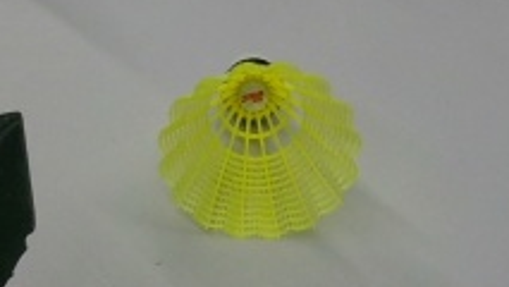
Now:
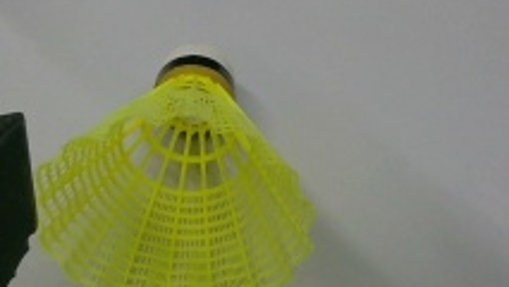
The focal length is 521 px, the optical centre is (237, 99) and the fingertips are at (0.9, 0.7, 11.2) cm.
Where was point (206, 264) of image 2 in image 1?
[270, 205]
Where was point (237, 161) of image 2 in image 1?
[291, 132]
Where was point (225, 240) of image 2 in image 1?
[284, 188]
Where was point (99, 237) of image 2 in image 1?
[192, 178]
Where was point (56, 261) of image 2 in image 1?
[167, 184]
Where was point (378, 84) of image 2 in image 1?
[389, 95]
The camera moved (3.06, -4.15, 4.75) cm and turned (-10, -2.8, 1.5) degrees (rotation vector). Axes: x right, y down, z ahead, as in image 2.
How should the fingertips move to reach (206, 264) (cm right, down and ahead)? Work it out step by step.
In image 1: (270, 205)
Lens distortion: small
Corrected for the turn = (270, 205) rotated by (10, 2.8, -1.5) degrees = (296, 112)
Disparity in y = 112 - 264 = -152 px
Pixels from centre = 112 - 99 = 13 px
Depth = (focal length * move down - pixels from centre * move ahead) / disparity = (521 * (-4.15) - 13 * 4.75) / (-152) = (-2162.15 - 61.75) / (-152) = -2223.9 / (-152) = 14.6 cm
Right of the camera = (x - centre x) * depth / focal length = (206 - 237) * 14.6 / 521 = -0.9 cm
Down from the camera = (y - centre y) * depth / focal length = (264 - 99) * 14.6 / 521 = 4.6 cm
From the fingertips = (right, down, depth) - fingertips = (-0.9, 4.6, 14.6) - (0.9, 0.7, 11.2) = (-1.8, 3.9, 3.4) cm
Between the fingers? no
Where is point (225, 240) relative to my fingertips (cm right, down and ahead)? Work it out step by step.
In image 1: (284, 188)
Lens distortion: small
Corrected for the turn = (284, 188) rotated by (10, 2.8, -1.5) degrees = (310, 95)
Disparity in y = 95 - 240 = -145 px
Pixels from centre = 95 - 99 = -4 px
Depth = (focal length * move down - pixels from centre * move ahead) / disparity = (521 * (-4.15) - (-4) * 4.75) / (-145) = (-2162.15 - (-19)) / (-145) = -2143.15 / (-145) = 14.8 cm
Right of the camera = (x - centre x) * depth / focal length = (225 - 237) * 14.8 / 521 = -0.3 cm
Down from the camera = (y - centre y) * depth / focal length = (240 - 99) * 14.8 / 521 = 4.0 cm
From the fingertips = (right, down, depth) - fingertips = (-0.3, 4.0, 14.8) - (0.9, 0.7, 11.2) = (-1.2, 3.3, 3.6) cm
Between the fingers? no
